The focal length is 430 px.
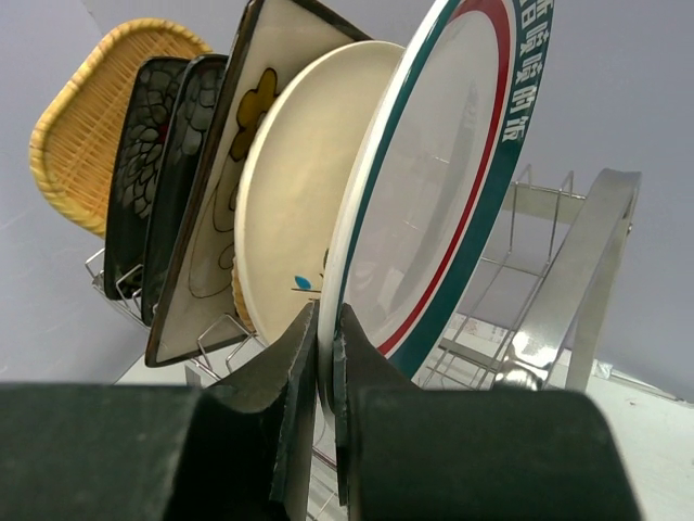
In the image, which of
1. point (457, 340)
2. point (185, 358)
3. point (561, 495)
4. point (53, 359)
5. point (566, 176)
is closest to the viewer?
point (561, 495)

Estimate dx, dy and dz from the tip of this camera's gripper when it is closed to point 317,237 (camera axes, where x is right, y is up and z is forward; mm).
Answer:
(-10, 33, 82)

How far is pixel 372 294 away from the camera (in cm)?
19.4

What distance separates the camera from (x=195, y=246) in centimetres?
22.1

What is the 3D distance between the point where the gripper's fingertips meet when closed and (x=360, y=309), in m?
0.04

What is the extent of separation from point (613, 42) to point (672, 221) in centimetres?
18.1

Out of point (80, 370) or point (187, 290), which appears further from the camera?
point (80, 370)

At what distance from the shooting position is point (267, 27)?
17.8cm

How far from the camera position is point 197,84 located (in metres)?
0.24

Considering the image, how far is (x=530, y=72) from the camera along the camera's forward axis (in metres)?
0.21

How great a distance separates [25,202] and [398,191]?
2.316ft

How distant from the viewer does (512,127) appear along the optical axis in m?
0.23

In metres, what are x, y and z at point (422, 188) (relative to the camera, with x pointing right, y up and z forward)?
(0.035, 0.036, 0.196)

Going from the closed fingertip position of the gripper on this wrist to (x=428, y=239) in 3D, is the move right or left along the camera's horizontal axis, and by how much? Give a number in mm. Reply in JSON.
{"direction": "right", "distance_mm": 48}

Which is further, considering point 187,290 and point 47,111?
point 47,111

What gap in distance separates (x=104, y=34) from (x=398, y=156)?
72.9 cm

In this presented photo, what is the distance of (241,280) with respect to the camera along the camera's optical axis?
0.650 feet

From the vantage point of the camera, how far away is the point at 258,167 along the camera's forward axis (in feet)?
0.63

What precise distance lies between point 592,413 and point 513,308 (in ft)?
2.07

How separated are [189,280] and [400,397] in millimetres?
218

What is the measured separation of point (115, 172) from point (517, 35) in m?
0.25

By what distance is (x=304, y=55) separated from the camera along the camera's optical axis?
205mm

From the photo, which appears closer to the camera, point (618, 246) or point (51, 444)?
point (51, 444)

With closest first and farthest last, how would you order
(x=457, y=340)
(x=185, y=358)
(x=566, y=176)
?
(x=185, y=358)
(x=566, y=176)
(x=457, y=340)

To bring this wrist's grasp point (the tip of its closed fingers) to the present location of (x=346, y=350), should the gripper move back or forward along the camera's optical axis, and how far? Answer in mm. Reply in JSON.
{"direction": "back", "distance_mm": 54}

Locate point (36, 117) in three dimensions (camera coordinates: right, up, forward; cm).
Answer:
(-47.1, 22.6, 63.6)

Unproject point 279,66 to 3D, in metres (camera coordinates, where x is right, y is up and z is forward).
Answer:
(-0.032, 0.094, 0.198)
